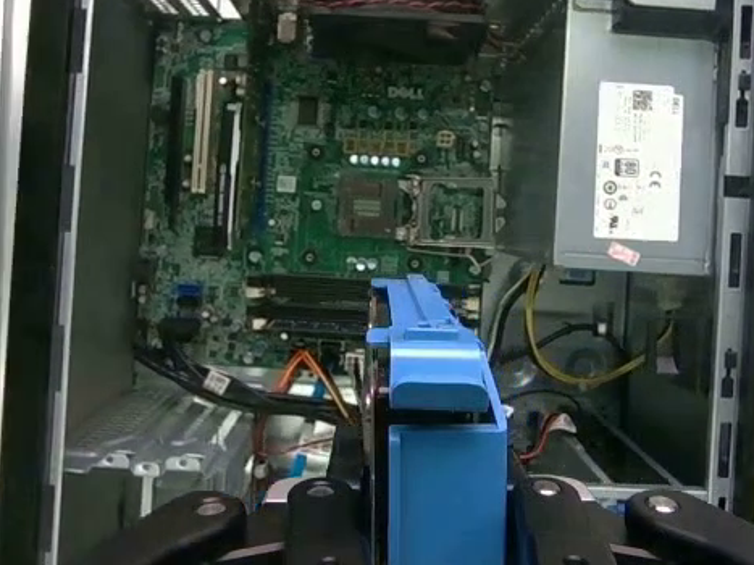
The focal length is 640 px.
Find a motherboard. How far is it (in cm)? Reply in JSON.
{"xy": [310, 176], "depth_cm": 45.6}
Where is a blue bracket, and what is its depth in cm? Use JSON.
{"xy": [446, 467], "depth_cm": 11.4}
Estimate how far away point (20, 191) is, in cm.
29.7
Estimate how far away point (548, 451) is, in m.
0.388
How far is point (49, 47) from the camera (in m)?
0.298
